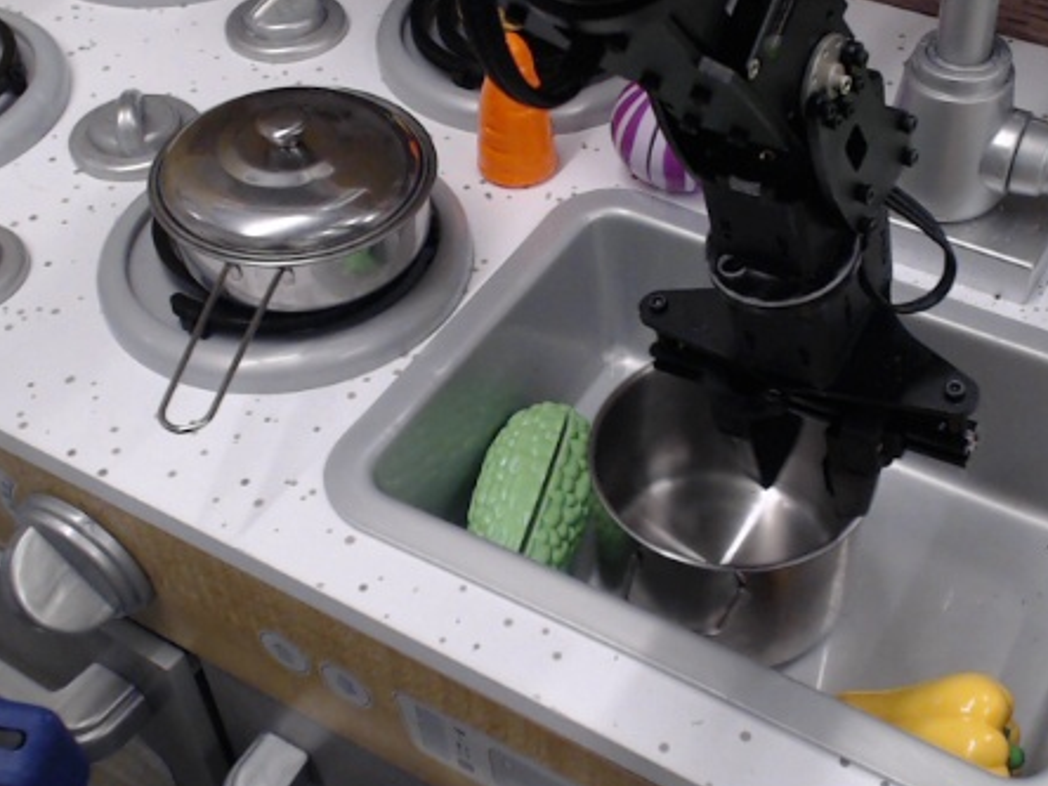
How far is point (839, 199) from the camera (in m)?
0.331
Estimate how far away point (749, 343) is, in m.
0.396
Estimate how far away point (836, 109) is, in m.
0.311
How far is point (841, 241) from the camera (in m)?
0.366
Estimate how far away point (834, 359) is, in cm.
39.3
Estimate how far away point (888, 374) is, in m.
0.395
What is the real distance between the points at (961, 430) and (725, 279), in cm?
8.7
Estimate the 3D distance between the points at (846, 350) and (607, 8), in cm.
17.4
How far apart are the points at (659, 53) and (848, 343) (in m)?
0.139
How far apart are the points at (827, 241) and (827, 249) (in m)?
0.002
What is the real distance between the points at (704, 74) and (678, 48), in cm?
1.3
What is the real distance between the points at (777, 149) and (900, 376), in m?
0.084
